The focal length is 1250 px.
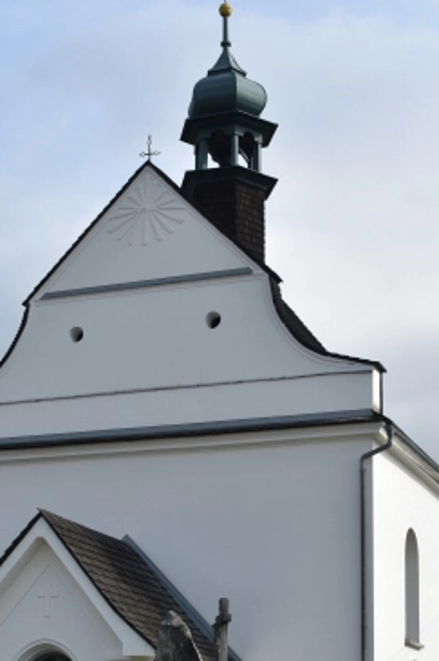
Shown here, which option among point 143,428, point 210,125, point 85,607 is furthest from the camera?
point 210,125

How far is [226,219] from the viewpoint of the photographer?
2455cm

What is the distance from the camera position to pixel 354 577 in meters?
19.6

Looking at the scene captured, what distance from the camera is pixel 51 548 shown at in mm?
18476

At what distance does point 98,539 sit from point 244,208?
7875mm

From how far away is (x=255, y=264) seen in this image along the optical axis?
22148mm

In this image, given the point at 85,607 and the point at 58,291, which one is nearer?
the point at 85,607

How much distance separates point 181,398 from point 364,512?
12.7 ft

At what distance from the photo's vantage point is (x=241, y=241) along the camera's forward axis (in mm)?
24507

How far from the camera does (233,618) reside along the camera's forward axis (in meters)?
20.3

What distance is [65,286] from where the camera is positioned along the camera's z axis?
2351 centimetres

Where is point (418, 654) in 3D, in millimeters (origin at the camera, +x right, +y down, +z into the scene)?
(3584, 5831, 22289)

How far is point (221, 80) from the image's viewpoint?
1012 inches

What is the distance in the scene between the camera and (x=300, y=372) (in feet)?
68.9

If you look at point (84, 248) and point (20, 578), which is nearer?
point (20, 578)

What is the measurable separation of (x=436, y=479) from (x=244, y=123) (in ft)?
26.3

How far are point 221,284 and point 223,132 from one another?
458cm

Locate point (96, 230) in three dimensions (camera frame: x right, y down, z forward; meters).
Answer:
(-2.30, -1.87, 23.61)

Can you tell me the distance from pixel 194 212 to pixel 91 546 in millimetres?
6790

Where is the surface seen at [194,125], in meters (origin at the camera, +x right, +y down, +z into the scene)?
(-0.52, -4.12, 25.67)

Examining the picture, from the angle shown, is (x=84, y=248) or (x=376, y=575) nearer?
(x=376, y=575)

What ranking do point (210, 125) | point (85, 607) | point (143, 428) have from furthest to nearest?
point (210, 125), point (143, 428), point (85, 607)

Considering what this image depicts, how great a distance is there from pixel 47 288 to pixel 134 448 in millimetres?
3919
